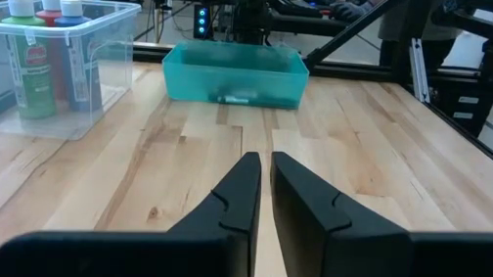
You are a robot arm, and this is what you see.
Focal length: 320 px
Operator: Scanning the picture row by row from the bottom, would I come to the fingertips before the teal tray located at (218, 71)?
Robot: yes
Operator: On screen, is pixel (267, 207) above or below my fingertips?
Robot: below
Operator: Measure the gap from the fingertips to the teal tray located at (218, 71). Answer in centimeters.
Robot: 44.1 centimeters
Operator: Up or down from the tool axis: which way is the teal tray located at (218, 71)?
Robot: down
